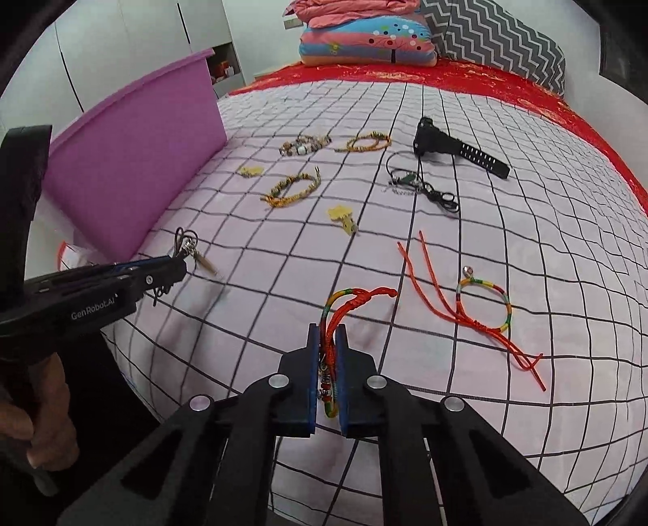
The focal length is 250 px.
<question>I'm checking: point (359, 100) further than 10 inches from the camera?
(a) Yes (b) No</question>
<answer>(a)</answer>
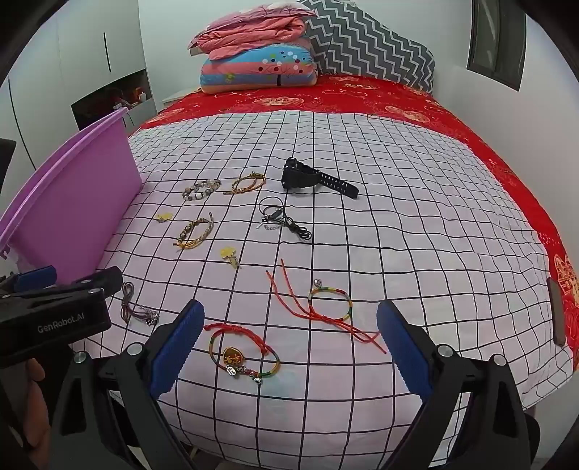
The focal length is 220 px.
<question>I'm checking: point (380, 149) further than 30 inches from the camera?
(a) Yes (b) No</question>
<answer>(b)</answer>
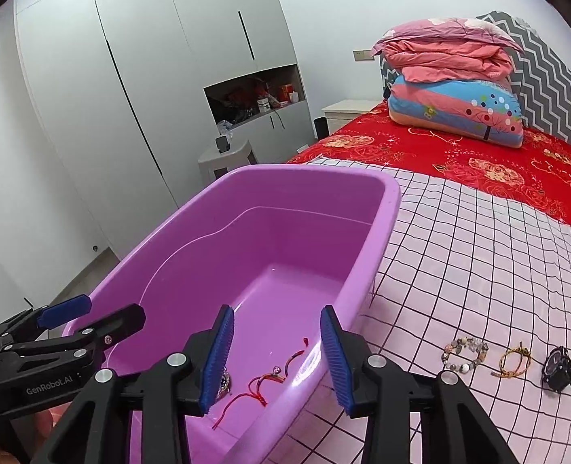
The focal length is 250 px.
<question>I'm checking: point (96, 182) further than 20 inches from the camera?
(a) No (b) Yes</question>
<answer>(b)</answer>
